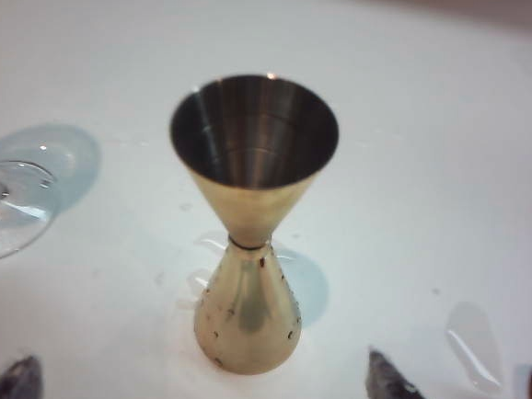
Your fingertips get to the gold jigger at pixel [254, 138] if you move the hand 1.1 centimeters right, 3.2 centimeters up and 5.2 centimeters forward.
